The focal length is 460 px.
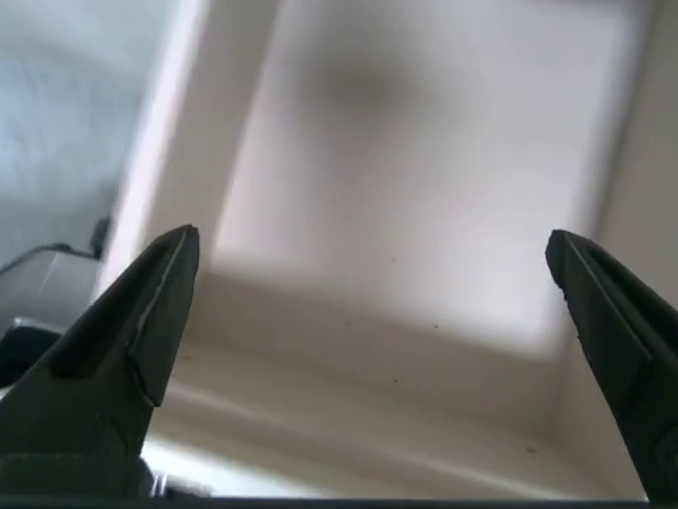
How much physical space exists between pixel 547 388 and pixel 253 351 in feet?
0.777

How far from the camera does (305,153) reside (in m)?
0.369

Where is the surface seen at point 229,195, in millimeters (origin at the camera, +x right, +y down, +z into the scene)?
(-89, -48, 374)

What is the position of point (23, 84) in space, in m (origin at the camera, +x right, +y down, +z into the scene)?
(-0.516, -0.279, 0.751)

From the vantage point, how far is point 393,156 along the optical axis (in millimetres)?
365

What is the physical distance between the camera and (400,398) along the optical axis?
0.372m

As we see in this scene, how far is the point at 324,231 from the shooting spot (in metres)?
0.370

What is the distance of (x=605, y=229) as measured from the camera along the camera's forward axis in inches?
13.50

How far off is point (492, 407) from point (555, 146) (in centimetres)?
21.1

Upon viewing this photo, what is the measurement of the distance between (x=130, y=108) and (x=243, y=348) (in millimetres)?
539

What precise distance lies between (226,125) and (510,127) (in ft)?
0.706

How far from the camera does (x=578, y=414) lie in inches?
12.80

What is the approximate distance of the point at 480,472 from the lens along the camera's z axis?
271mm

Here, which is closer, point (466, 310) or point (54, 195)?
point (466, 310)

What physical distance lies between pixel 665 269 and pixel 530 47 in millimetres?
198

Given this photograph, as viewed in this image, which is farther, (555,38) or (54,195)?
(54,195)

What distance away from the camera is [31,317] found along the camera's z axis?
547 millimetres

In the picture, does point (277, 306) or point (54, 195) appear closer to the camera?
point (277, 306)

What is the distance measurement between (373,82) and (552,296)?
0.715ft

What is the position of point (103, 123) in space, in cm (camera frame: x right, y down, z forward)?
(-37.8, -21.1, 74.0)

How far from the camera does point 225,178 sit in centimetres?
35.6
